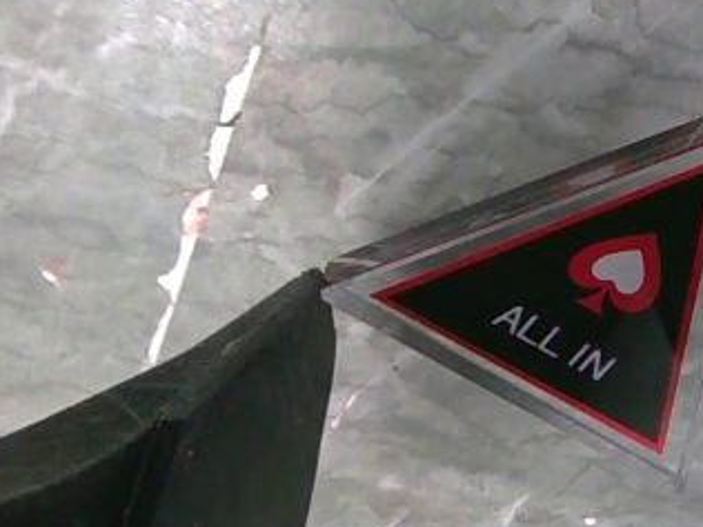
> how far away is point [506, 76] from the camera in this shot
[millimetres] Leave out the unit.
151
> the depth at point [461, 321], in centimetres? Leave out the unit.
15.2
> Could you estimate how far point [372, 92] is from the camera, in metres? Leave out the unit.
0.156
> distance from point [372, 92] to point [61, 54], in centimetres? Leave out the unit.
4.9
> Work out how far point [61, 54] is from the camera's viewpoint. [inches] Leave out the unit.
6.4
